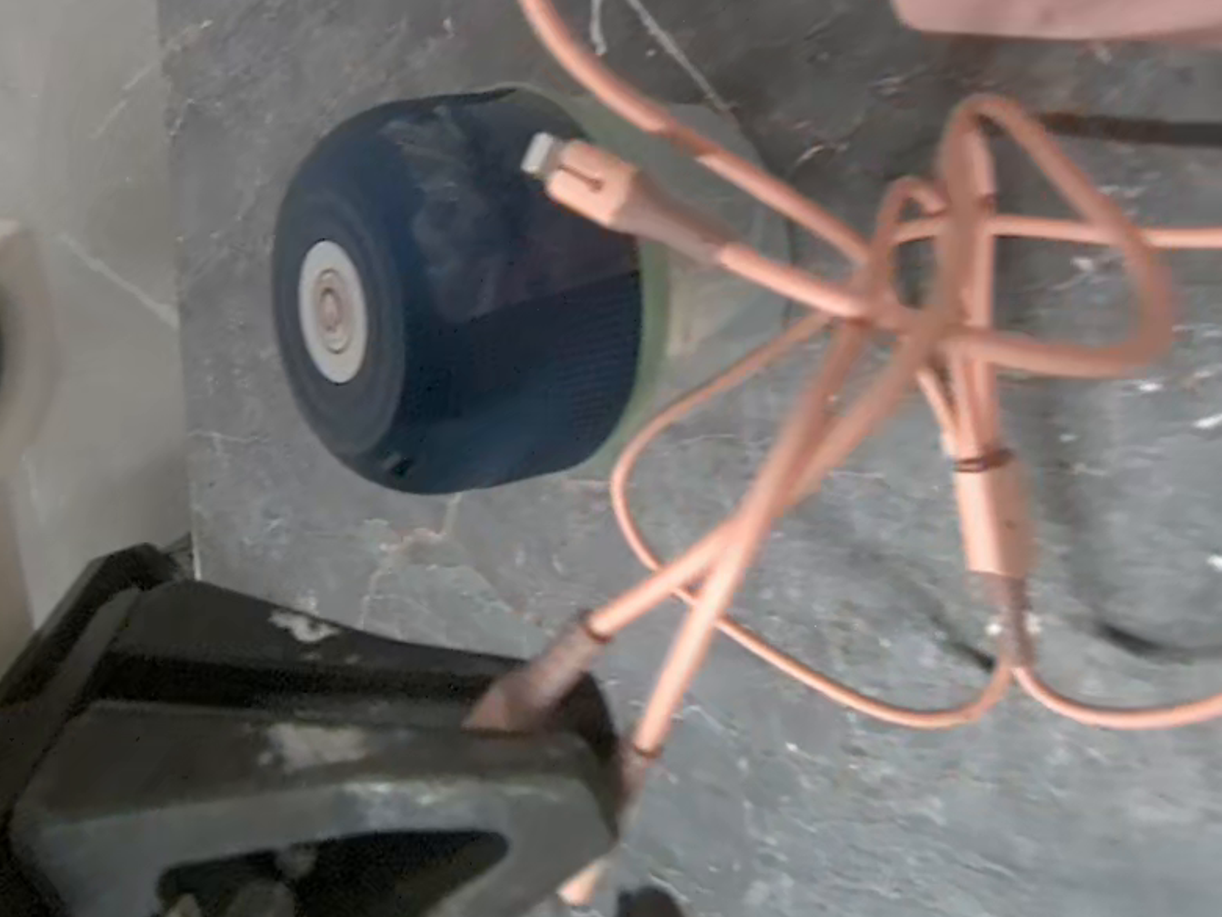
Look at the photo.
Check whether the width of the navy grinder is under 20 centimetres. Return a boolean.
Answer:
true
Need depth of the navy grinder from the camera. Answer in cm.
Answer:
~21.3 centimetres
